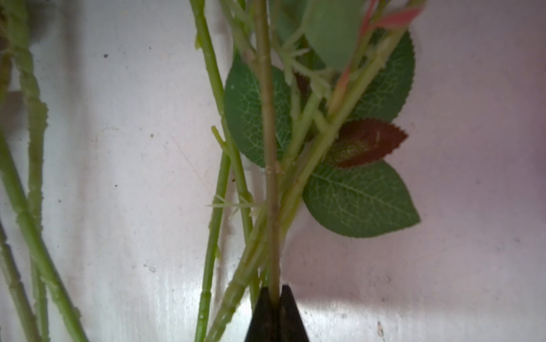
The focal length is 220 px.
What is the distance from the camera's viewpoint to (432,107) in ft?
0.300

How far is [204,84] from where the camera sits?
103mm

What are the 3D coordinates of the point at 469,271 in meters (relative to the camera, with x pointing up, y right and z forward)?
(-0.041, 0.084, 0.094)

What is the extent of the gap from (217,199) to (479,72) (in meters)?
0.121

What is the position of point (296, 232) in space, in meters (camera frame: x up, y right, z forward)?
(-0.027, 0.011, 0.104)

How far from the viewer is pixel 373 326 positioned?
10.2cm

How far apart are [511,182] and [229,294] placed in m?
0.122

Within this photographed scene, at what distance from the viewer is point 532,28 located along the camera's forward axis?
8.4cm

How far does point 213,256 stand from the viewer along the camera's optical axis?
107 millimetres

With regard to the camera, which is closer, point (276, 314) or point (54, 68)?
point (276, 314)

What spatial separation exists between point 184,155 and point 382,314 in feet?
0.385

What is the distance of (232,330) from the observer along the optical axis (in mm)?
113

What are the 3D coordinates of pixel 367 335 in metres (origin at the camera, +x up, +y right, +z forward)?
(-0.073, 0.045, 0.103)

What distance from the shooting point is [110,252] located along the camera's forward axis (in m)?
0.119

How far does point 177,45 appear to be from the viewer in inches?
4.06

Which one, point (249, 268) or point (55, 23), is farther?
point (55, 23)

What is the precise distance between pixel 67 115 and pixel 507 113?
203 mm

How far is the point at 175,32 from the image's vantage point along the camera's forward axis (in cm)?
10.3

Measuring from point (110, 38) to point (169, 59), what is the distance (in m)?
0.033

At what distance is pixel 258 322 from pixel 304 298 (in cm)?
4.2

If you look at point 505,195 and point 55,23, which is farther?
point 55,23
